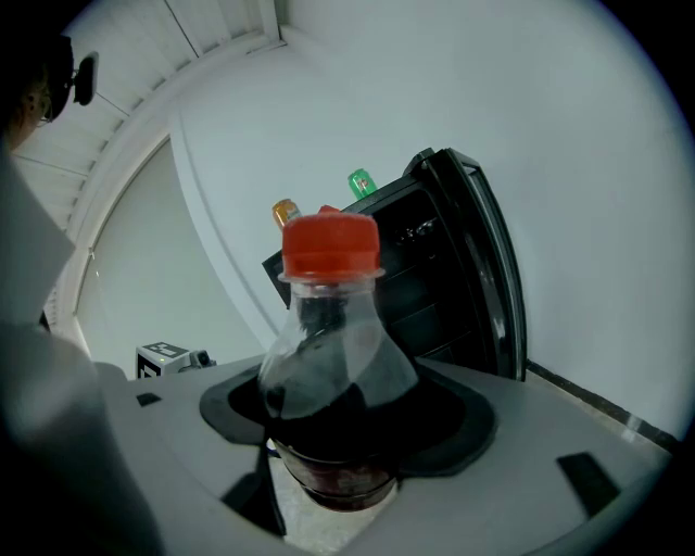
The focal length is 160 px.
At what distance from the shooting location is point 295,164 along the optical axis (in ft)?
1.847

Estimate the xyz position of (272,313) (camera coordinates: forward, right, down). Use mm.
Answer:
(691, -343, 165)

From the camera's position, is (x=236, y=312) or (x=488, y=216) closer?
(x=488, y=216)

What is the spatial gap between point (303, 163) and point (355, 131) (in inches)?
9.62

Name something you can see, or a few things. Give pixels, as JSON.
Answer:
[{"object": "red cap", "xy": [330, 249]}]

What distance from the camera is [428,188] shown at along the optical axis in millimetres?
257

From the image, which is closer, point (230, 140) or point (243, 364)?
point (243, 364)

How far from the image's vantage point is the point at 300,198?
58.8 centimetres

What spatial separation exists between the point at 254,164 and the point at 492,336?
38.85 inches

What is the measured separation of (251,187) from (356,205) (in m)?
0.587

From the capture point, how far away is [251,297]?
678 millimetres

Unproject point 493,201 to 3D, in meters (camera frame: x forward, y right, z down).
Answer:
(0.401, 0.470, -0.244)

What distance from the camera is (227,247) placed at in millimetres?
651

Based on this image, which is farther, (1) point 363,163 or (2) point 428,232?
(1) point 363,163

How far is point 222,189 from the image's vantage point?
60.3cm

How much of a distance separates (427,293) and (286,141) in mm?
831

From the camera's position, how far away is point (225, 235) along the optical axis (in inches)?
25.26

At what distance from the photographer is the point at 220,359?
0.757 metres
